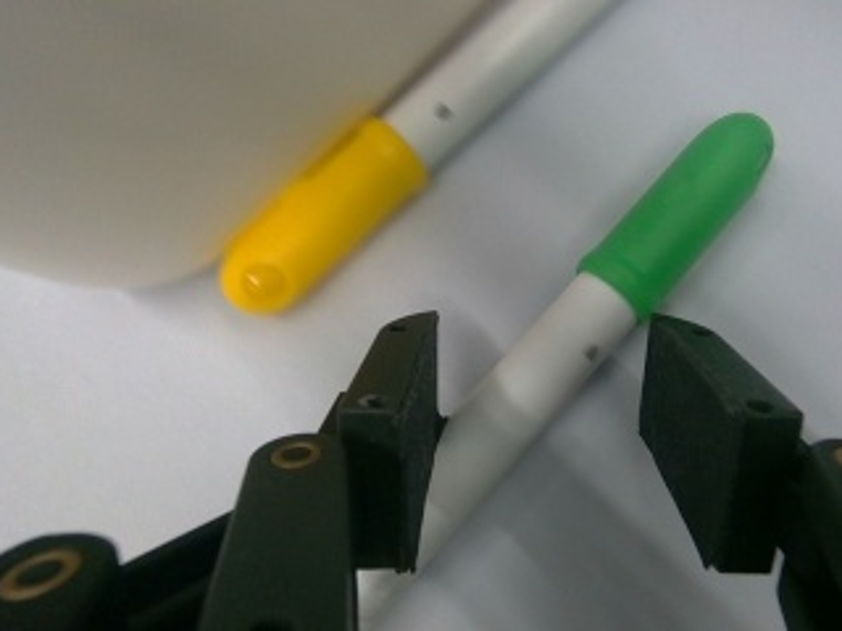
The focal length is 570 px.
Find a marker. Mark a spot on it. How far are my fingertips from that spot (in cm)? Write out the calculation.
Where the fingertips would meet: at (531, 349), depth: about 11.2 cm
Marker: at (330, 209), depth: about 11.5 cm
Ahead = object depth - fingertip depth = 11.5 - 11.2 = 0.3 cm
Right of the fingertips: about -4.0 cm
Down from the fingertips: about -2.8 cm
Distance = sqrt(ahead^2 + right^2 + down^2) = sqrt(0.3^2 + (-4.0)^2 + (-2.8)^2) = 4.9 cm
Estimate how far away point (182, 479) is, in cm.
12.0
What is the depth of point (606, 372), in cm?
11.8
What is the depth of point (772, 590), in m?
0.108
